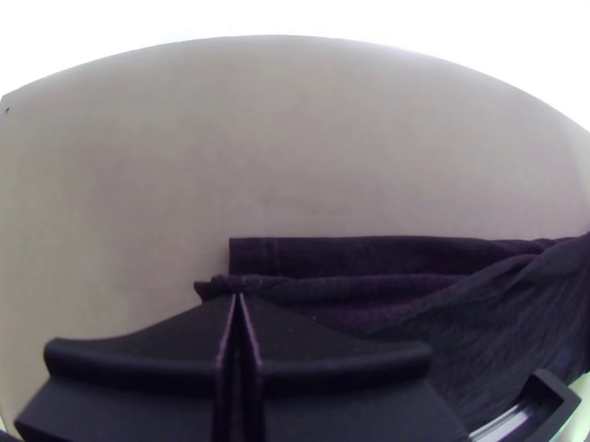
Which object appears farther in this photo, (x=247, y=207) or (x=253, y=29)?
(x=253, y=29)

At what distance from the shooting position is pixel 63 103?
0.531ft

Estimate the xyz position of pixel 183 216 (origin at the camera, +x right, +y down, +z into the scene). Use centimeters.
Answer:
(-6.7, -0.3, 16.3)

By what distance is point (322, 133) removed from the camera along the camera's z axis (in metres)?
0.181

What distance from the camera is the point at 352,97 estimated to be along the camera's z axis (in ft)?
0.618

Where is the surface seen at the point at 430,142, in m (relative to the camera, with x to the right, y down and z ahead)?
(0.106, -0.059, 0.192)

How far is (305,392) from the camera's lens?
0.038 meters

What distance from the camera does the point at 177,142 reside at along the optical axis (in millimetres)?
169

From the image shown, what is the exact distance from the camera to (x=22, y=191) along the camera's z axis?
148 mm

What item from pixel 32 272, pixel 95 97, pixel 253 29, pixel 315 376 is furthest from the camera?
pixel 253 29

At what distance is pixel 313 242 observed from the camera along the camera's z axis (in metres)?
0.164

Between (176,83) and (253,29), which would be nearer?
(176,83)

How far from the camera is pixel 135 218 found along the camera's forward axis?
15.9 cm

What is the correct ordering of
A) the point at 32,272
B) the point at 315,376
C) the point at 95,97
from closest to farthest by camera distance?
the point at 315,376, the point at 32,272, the point at 95,97

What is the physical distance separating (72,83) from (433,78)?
0.313 metres

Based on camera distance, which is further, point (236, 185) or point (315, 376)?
point (236, 185)

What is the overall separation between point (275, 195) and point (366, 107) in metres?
0.094

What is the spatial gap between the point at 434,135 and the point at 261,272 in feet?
0.538

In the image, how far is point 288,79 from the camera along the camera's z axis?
185 millimetres

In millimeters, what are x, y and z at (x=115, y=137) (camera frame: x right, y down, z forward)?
(-124, -61, 164)

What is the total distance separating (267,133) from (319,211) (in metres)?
0.060

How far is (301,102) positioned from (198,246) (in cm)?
11.8
